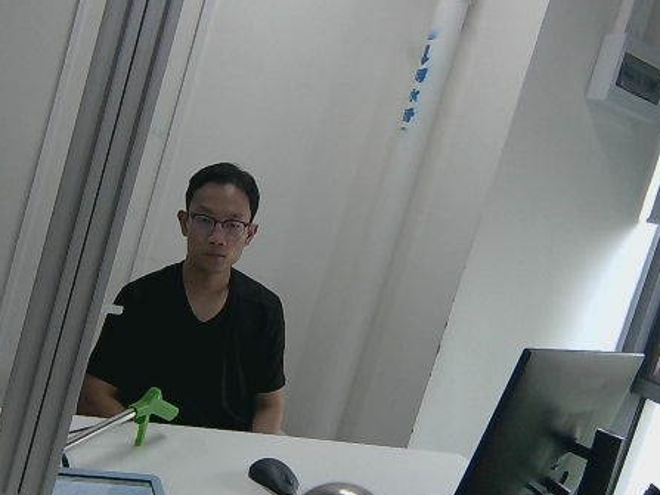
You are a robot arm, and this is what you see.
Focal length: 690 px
Q1. From where this photo was taken, how far away is point [365, 399] (meters)? Digits only.
A1. 2.76

Q2. Depth to point [121, 223], please. I need it in meters. Digits only.
A2. 0.63

Q3. Which sits further from the lens, point [483, 219] or point [582, 395]?
A3. point [483, 219]

Q4. Out of point [548, 399] and point [575, 120], which is closer in?
A4. point [548, 399]

